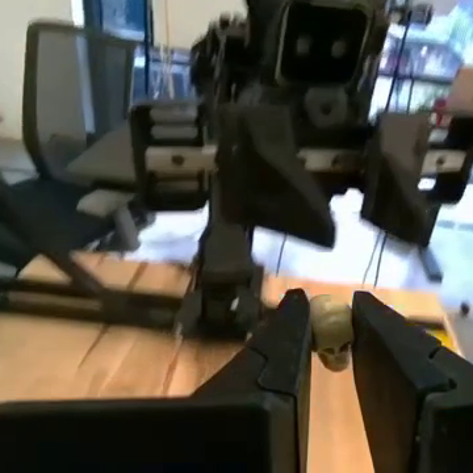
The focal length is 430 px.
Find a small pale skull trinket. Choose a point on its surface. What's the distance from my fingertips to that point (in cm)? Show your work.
Where the fingertips would meet: pixel (338, 308), depth ≈ 10.9 cm
Small pale skull trinket: pixel (327, 323), depth ≈ 10.4 cm
Ahead = object depth − fingertip depth = 10.4 − 10.9 = -0.5 cm
Right of the fingertips ≈ -0.3 cm
Down from the fingertips ≈ 0.3 cm
Total distance = √(ahead² + right² + down²) = √((-0.5)² + (-0.3)² + 0.3²) = 0.7 cm
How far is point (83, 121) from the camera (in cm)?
158.5
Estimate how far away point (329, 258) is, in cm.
250.1
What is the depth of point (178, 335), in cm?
64.8
